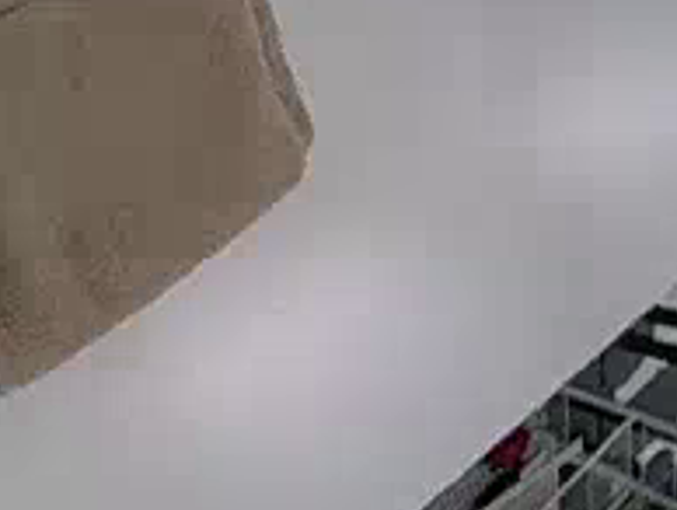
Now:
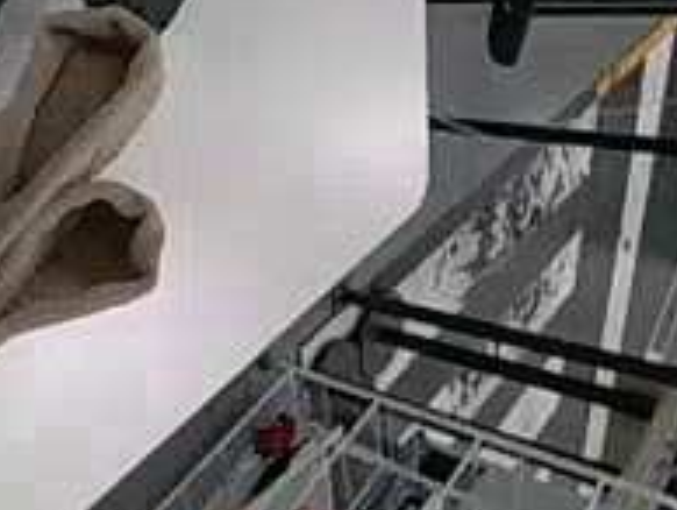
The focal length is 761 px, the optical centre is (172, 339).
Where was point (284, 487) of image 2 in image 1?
[511, 502]
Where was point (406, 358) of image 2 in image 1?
[654, 367]
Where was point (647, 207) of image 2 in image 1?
out of view
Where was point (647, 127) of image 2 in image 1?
out of view
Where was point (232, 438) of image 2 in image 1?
hidden
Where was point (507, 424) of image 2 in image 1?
out of view
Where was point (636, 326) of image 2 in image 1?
out of view
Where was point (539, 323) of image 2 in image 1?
out of view
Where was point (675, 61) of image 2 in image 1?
out of view
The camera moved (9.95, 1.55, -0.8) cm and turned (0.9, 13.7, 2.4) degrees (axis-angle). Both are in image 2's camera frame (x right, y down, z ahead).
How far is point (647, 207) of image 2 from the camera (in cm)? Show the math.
Match in image 1: out of view, so can't triangulate
Estimated depth ≈ 524.1 cm
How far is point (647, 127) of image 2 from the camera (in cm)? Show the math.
Match in image 1: out of view, so can't triangulate
Estimated depth ≈ 461.1 cm
